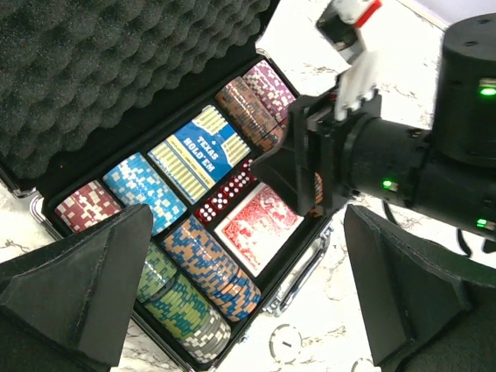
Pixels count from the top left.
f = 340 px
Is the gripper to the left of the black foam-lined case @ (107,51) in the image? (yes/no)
no

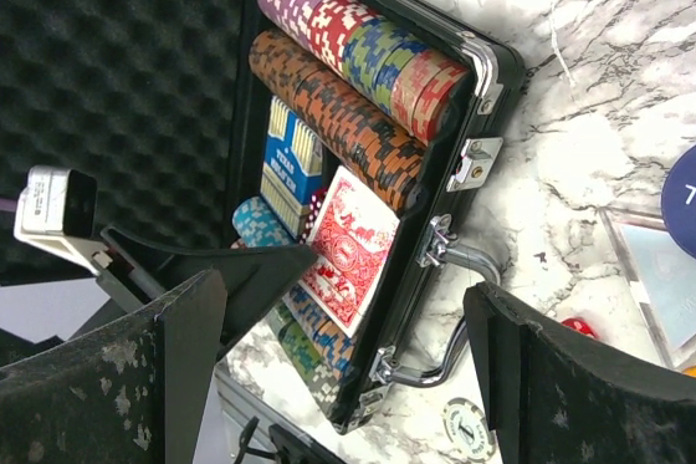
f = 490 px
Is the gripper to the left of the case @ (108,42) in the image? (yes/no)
no

